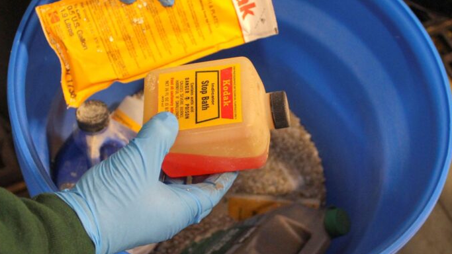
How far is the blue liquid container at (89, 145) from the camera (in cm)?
73.2
